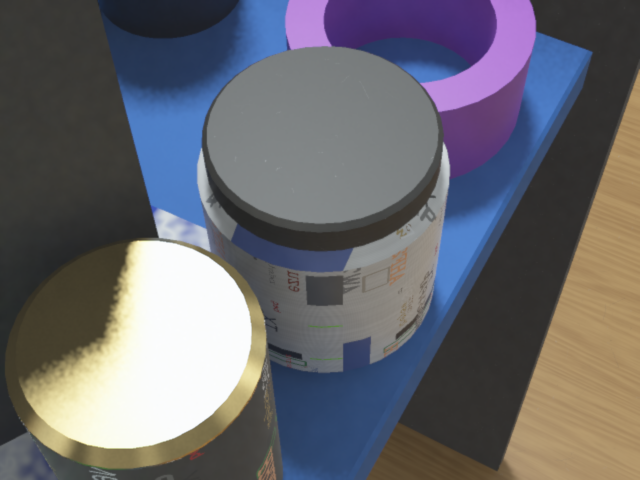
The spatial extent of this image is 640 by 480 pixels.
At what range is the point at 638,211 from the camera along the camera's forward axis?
1441 millimetres

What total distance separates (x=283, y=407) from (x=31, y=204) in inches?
5.54

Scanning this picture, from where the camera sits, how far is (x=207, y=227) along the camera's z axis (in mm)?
360

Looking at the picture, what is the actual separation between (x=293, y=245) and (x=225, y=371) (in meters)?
0.063

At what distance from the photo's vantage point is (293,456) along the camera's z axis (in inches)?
14.92

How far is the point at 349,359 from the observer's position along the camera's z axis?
0.385m

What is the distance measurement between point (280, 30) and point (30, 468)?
0.811 ft

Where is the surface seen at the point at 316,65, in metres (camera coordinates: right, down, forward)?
(-0.001, -0.062, 0.357)

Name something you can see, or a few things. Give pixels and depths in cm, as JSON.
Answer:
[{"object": "jar", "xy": [327, 201], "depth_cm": 32.3}]

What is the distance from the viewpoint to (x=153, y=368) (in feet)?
0.910

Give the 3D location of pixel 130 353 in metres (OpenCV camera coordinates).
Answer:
(-0.053, 0.032, 0.280)

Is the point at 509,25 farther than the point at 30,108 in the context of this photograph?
Yes

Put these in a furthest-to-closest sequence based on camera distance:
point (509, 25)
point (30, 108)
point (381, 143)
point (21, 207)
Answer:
point (509, 25), point (381, 143), point (21, 207), point (30, 108)

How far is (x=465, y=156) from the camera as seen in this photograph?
442 millimetres

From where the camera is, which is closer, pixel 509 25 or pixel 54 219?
pixel 54 219

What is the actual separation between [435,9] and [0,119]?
271mm

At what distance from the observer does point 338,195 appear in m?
0.324

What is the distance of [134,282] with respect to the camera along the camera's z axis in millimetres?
293
